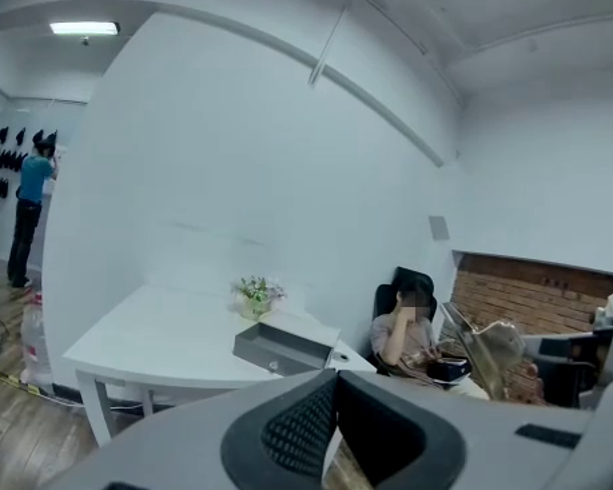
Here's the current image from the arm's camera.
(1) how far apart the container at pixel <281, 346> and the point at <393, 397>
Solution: ~57.4 cm
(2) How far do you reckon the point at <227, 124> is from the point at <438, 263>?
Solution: ~174.8 cm
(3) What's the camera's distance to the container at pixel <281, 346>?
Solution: ~57.0 cm
